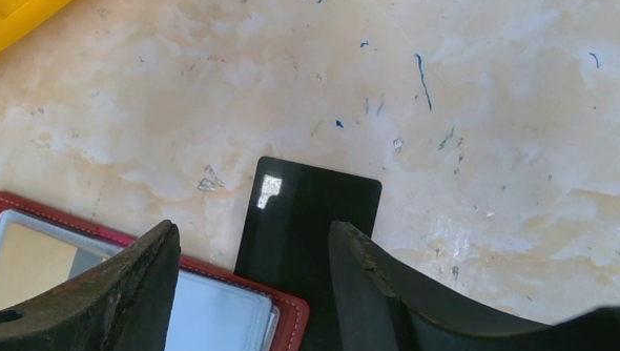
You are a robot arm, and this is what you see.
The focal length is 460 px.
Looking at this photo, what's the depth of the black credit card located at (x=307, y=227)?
20 cm
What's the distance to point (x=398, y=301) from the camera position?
8 cm
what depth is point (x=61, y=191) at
20 cm
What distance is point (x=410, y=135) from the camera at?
19 cm
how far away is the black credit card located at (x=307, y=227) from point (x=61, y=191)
12 cm
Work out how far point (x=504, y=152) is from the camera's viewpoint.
19 cm
